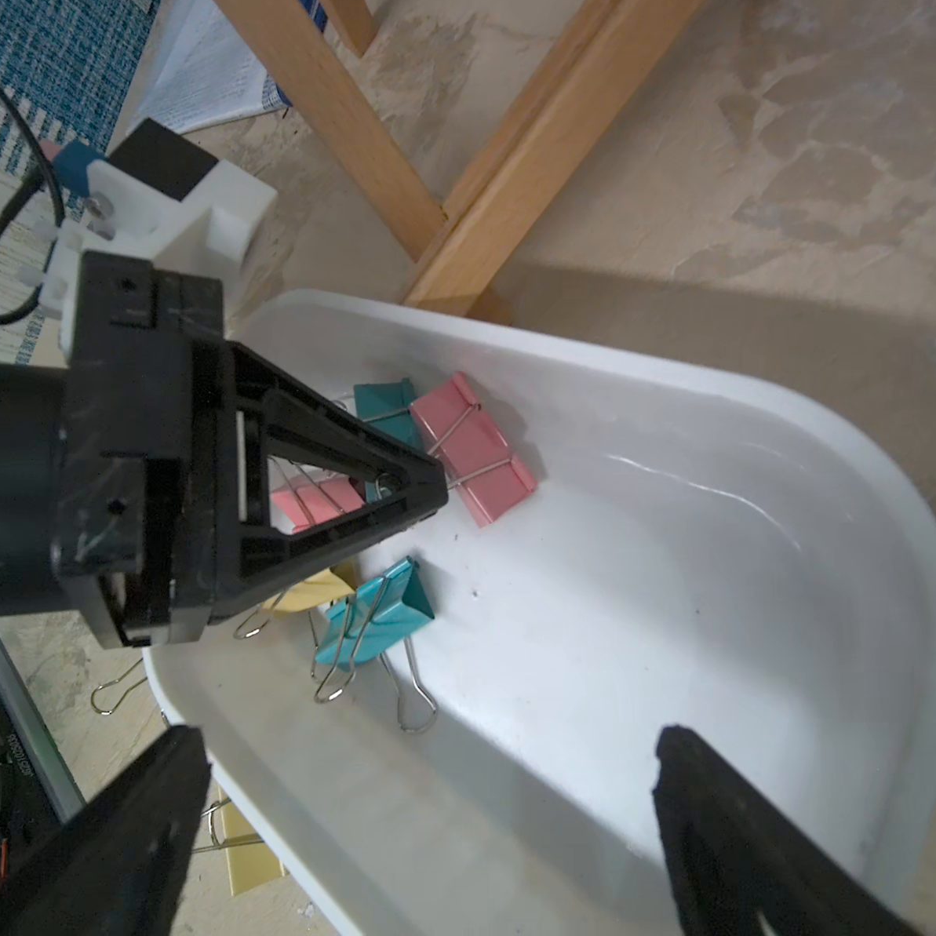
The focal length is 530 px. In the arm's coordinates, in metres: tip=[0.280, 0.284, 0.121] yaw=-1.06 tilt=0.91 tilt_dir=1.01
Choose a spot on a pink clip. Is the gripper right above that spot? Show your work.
Pink clip: pixel (492, 476)
Where the gripper would land: (597, 704)
Gap right in the picture ≈ -0.025 m
Gap up in the picture ≈ 0.074 m
Picture right, in the arm's axes = (cos(yaw), sin(yaw)) = (cos(-1.06), sin(-1.06)) = (0.489, -0.872)
Picture up, in the arm's axes = (-sin(yaw), cos(yaw)) = (0.872, 0.489)
Move = gap right × picture right + gap up × picture up = -0.025 × (0.489, -0.872) + 0.074 × (0.872, 0.489) = (0.052, 0.058) m
Goal = tip + move = (0.280, 0.284) + (0.052, 0.058) = (0.332, 0.342) m
Length of the move = √(0.052² + 0.058²) = 0.078 m
Lined up (within 0.02 m)? 0.078 ≥ 0.02, so no
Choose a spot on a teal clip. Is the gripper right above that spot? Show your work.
Teal clip: pixel (355, 639)
Where the gripper would land: (597, 704)
Gap right in the picture ≈ -0.092 m
Gap up in the picture ≈ 0.020 m
Picture right, in the arm's axes = (cos(yaw), sin(yaw)) = (cos(-1.06), sin(-1.06)) = (0.489, -0.872)
Picture up, in the arm's axes = (-sin(yaw), cos(yaw)) = (0.872, 0.489)
Move = gap right × picture right + gap up × picture up = -0.092 × (0.489, -0.872) + 0.020 × (0.872, 0.489) = (-0.028, 0.090) m
Goal = tip + move = (0.280, 0.284) + (-0.028, 0.090) = (0.252, 0.374) m
Length of the move = √((-0.028)² + 0.090²) = 0.094 m
Lined up (within 0.02 m)? 0.094 ≥ 0.02, so no
